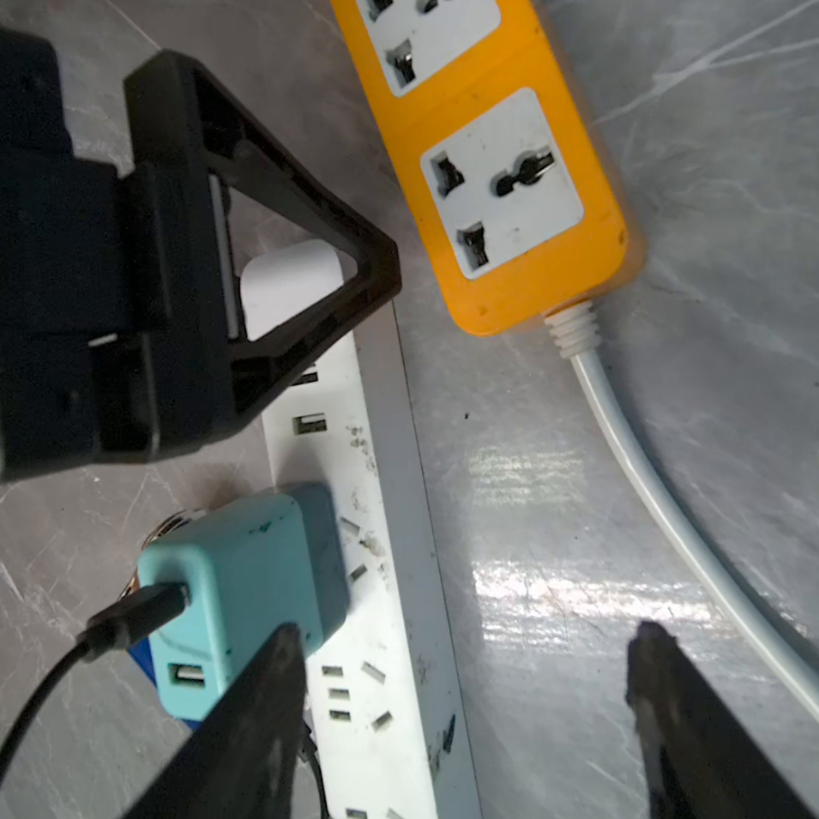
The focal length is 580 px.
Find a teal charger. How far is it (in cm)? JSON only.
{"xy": [255, 561], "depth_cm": 14.7}
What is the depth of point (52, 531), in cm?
27.2
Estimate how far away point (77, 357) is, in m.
0.092
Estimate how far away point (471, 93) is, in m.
0.144
